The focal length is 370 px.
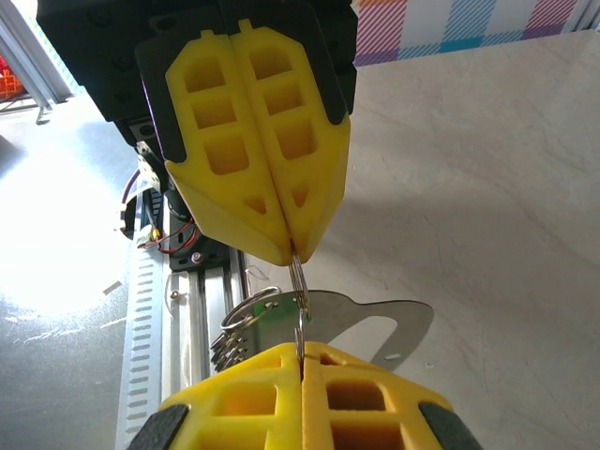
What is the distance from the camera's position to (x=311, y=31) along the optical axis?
4.07 inches

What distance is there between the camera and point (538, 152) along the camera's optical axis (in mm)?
513

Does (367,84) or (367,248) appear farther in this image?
(367,84)

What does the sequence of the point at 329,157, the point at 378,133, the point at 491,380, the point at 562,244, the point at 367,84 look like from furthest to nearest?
the point at 367,84, the point at 378,133, the point at 562,244, the point at 491,380, the point at 329,157

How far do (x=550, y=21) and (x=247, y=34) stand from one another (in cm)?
89.0

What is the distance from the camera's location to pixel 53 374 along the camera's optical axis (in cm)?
36.9

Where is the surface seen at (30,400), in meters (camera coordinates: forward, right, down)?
(0.355, -0.258, 0.170)

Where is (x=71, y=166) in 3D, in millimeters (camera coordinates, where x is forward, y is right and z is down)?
(545, -334, -89)

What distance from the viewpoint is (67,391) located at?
0.36 metres

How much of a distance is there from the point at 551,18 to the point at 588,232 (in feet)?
1.75

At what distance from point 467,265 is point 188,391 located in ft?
1.34

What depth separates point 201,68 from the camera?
9.9cm

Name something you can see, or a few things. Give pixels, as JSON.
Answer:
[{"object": "thin silvery metal keyring", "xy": [298, 281]}]

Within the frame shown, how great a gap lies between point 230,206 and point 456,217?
42.3 centimetres

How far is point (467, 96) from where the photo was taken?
593mm

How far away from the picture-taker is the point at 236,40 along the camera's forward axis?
100 mm

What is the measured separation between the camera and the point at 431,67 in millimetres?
645

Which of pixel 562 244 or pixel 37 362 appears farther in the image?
pixel 562 244
